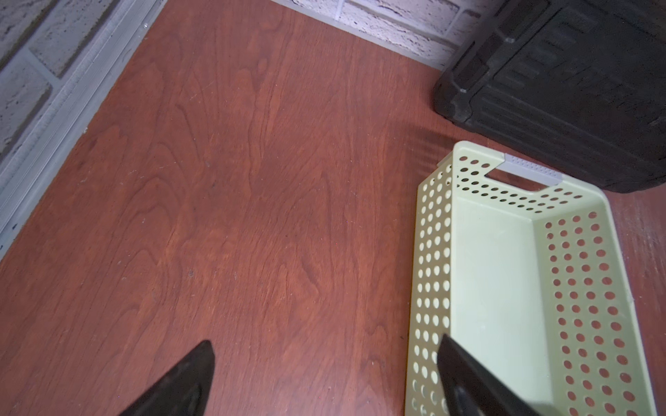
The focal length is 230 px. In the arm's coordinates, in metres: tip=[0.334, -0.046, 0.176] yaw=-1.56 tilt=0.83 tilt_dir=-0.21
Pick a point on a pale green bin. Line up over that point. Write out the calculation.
Pale green bin: at (432, 252)
Where the gripper would land: (293, 314)
Offset right in the picture ≈ 0.146 m
Offset up in the picture ≈ 0.059 m
Picture right, in the arm's axes = (cos(yaw), sin(yaw)) = (cos(-1.56), sin(-1.56)) = (0.011, -1.000)
Picture up, in the arm's axes = (-sin(yaw), cos(yaw)) = (1.000, 0.011)
Move = offset right * picture right + offset up * picture up = 0.146 * (0.011, -1.000) + 0.059 * (1.000, 0.011) = (0.061, -0.145) m
Goal = tip + move = (0.334, -0.046) + (0.061, -0.145) = (0.395, -0.191) m
Length of the move = sqrt(0.061^2 + (-0.145)^2) = 0.157 m
Lined up already (within 0.02 m)? 0.157 >= 0.02, so no
